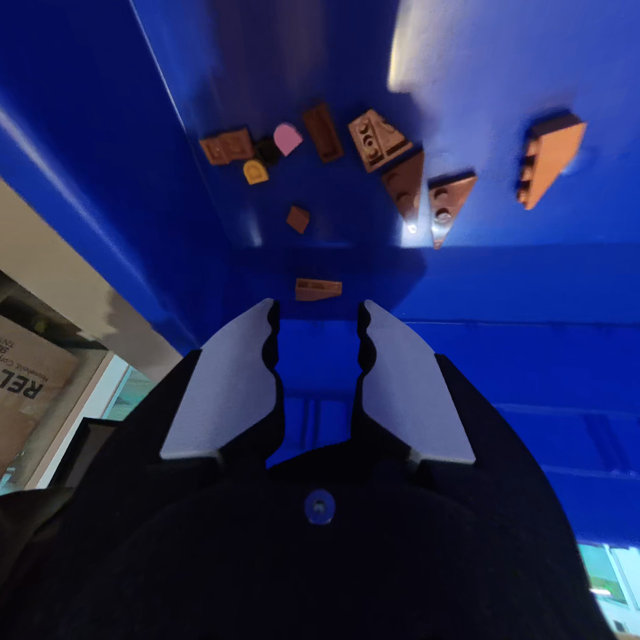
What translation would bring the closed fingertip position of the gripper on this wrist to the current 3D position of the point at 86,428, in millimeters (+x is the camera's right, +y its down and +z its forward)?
(-558, 269, 499)

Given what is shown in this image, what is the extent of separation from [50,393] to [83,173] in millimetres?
2462

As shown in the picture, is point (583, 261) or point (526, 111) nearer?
point (526, 111)

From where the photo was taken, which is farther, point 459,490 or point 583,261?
point 583,261

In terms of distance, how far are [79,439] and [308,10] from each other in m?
0.868

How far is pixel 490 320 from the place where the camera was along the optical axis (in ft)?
0.523

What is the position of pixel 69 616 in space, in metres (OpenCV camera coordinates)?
(-0.035, 0.042, 0.038)

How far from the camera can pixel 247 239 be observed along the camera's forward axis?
127 millimetres

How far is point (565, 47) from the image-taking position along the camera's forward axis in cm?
7.1

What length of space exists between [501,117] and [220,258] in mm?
114

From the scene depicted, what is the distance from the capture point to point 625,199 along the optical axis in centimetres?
9.8

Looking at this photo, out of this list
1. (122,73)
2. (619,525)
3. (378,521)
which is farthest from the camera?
(619,525)

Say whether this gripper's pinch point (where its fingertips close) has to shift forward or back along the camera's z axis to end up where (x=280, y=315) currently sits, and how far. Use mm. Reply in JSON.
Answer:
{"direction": "forward", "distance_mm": 30}

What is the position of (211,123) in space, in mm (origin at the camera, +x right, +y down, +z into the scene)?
(-36, -66, 90)

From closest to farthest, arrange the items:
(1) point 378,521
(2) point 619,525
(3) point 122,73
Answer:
(1) point 378,521
(3) point 122,73
(2) point 619,525

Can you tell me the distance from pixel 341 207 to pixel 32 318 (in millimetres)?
2521

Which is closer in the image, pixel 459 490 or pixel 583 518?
pixel 459 490

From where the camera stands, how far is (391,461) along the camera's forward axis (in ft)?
0.200

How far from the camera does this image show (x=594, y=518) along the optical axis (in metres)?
0.112

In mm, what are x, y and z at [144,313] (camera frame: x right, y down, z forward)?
(-62, -2, 95)

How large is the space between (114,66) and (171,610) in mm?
112

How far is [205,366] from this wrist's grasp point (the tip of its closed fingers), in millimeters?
73

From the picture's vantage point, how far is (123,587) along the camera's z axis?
40mm

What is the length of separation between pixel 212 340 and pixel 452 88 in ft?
0.359

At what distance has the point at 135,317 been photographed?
0.192 m

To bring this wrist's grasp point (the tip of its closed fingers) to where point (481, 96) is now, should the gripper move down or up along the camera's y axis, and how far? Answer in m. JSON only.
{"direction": "up", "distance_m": 0.058}

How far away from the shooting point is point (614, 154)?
0.289 feet
